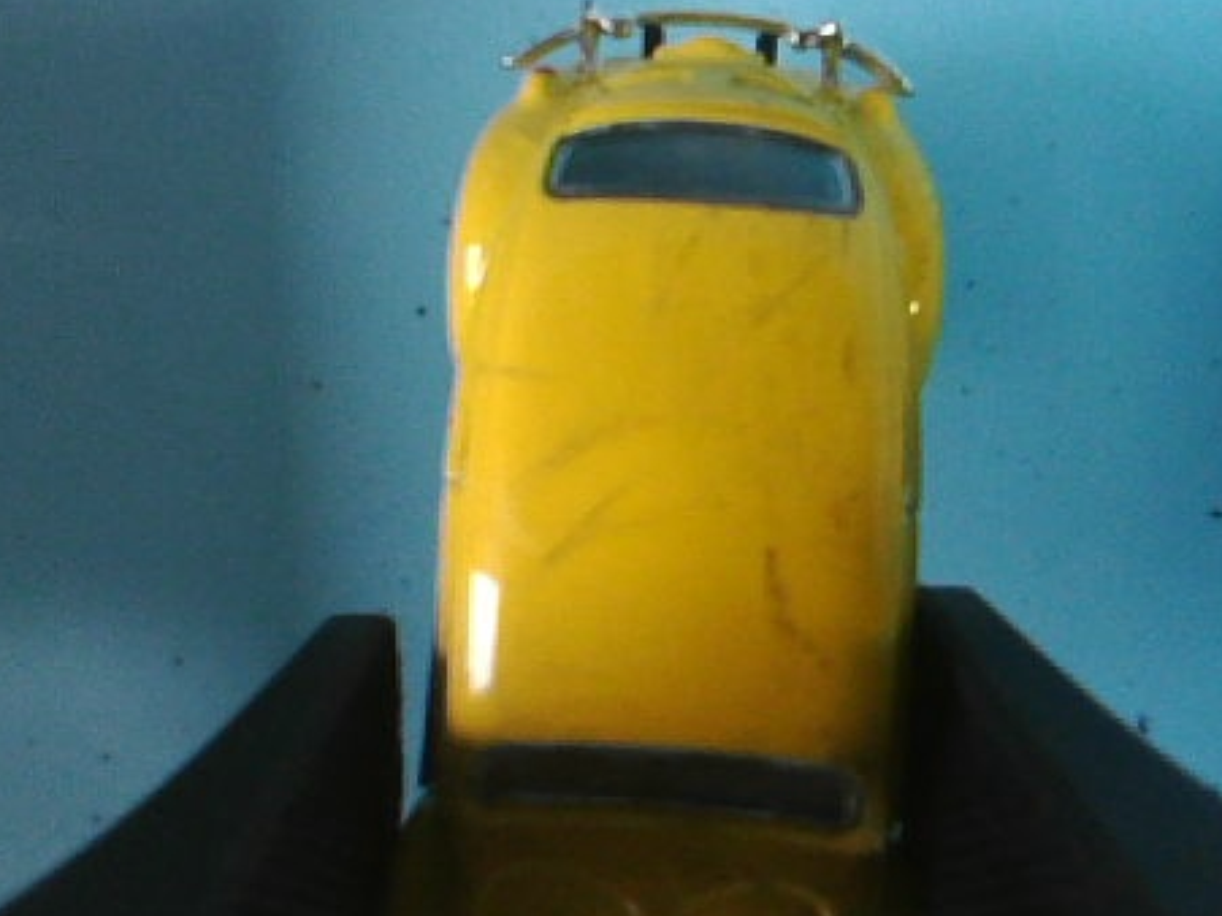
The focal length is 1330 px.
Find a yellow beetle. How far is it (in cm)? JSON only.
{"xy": [643, 865], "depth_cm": 9.2}
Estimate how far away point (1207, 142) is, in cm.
17.0
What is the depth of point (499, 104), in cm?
16.8
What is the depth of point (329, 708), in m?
0.092
